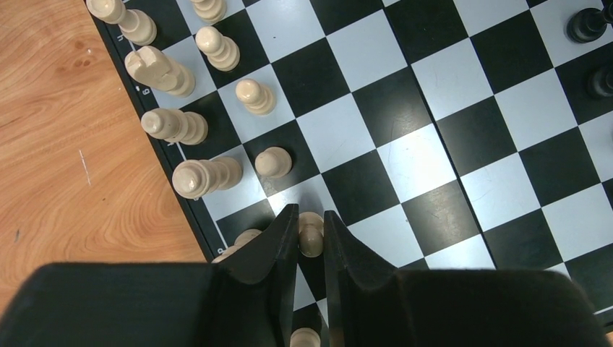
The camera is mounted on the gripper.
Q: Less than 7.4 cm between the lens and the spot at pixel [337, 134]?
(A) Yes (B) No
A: B
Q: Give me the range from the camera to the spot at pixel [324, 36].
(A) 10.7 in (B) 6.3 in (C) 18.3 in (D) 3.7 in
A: B
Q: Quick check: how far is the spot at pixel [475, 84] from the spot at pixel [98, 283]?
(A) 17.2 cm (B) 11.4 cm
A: A
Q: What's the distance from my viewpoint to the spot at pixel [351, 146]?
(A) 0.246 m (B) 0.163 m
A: B
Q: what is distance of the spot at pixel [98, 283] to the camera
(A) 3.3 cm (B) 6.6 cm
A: A
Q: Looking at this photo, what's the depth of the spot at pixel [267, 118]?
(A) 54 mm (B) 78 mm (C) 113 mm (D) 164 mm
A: D
